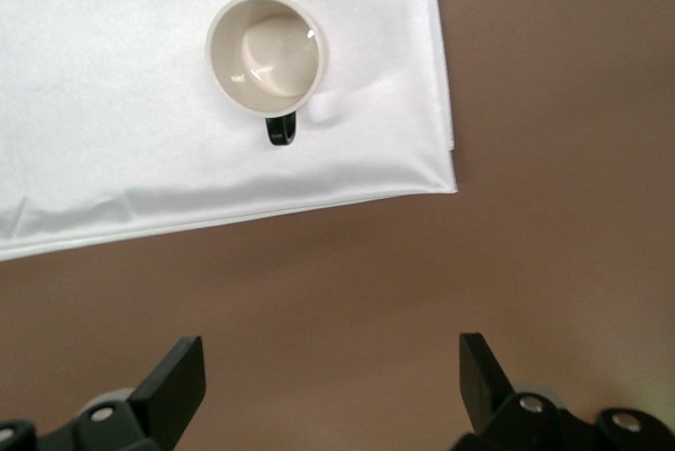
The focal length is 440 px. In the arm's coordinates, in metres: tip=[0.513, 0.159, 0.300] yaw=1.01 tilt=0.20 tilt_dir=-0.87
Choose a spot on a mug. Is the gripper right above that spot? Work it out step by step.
Mug: pixel (265, 51)
Going straight down, the gripper lands at: (365, 154)
Gap right in the image ~ -0.098 m
Gap up in the image ~ 0.103 m
Image right, in the arm's axes = (cos(yaw), sin(yaw)) = (cos(1.01), sin(1.01)) = (0.532, 0.847)
Image up, in the arm's axes = (-sin(yaw), cos(yaw)) = (-0.847, 0.532)
Move = gap right * image right + gap up * image up = -0.098 * (0.532, 0.847) + 0.103 * (-0.847, 0.532) = (-0.139, -0.028) m
New position = tip + move = (0.513, 0.159) + (-0.139, -0.028) = (0.374, 0.131) m
Length of the move = sqrt((-0.139)**2 + (-0.028)**2) = 0.142 m
Lined up (within 0.02 m)? 0.142 >= 0.02, so no
